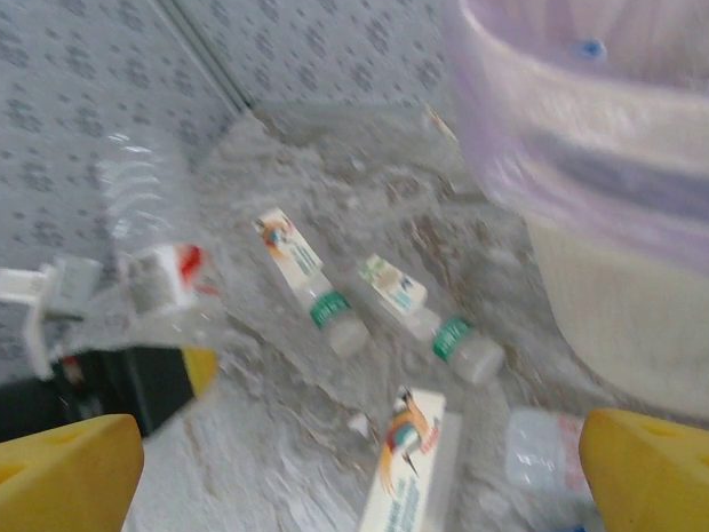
[request] Compute the depth of the surface at [103, 389] in camera coordinates.
[reply] Roughly 26.6 centimeters.
[request] Give a pixel on the bin wall, and its distance along the optical axis in cm. Don't guess: give "none" if it isn't shown.
[reply] [630, 322], 26.6 centimeters
